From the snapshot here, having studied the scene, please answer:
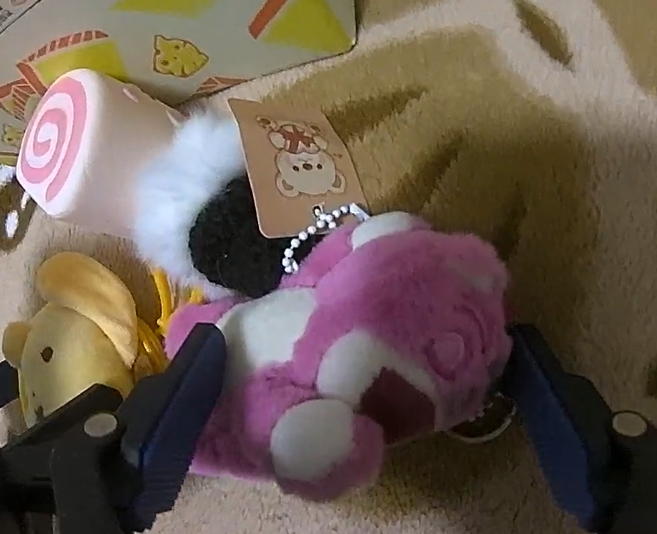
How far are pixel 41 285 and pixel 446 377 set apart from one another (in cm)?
15.8

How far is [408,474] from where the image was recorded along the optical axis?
132mm

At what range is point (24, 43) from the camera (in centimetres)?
13.6

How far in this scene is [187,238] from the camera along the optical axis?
0.14m

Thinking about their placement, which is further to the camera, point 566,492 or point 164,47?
point 164,47

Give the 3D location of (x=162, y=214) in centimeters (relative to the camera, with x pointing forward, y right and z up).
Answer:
(13.7, -5.1, 1.5)

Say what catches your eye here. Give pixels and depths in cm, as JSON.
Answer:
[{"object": "pink-and-white bear plush", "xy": [367, 358], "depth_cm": 9.4}, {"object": "yellow plush", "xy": [79, 350], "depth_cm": 15.6}]

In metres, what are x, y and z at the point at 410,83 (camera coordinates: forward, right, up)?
(0.151, 0.028, 0.063)

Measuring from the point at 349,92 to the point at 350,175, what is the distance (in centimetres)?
3.4

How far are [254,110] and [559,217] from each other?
0.10 m

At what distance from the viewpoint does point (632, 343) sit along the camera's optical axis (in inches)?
4.26

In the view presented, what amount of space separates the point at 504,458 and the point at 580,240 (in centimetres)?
6.6

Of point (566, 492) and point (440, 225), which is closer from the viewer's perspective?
point (566, 492)

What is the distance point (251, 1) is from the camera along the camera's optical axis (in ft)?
0.44

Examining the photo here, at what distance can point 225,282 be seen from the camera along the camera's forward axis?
138mm

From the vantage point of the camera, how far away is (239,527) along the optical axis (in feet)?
0.50

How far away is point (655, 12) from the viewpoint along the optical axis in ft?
0.37
